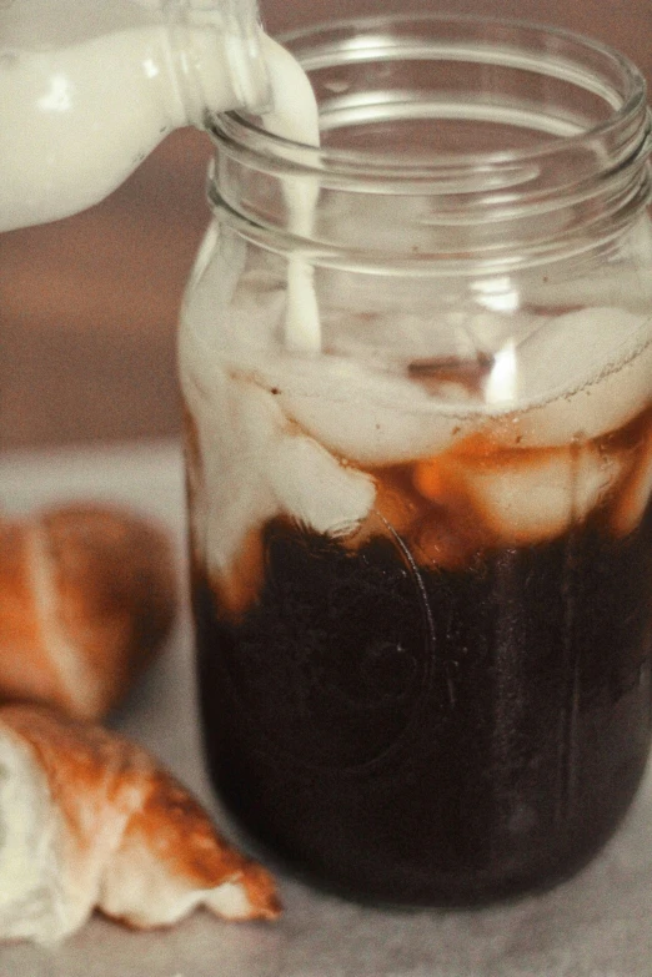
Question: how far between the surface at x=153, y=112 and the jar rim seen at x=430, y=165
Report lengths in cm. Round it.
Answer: Estimated: 5 centimetres.

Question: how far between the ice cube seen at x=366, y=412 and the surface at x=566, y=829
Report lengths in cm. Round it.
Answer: Estimated: 9 centimetres.

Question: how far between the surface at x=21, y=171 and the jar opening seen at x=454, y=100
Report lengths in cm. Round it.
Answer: Estimated: 11 centimetres.

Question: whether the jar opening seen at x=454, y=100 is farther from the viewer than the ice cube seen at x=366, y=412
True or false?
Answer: True.

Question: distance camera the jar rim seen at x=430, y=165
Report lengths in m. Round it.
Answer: It's about 0.35 metres away.

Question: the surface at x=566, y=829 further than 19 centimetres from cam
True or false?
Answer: True.

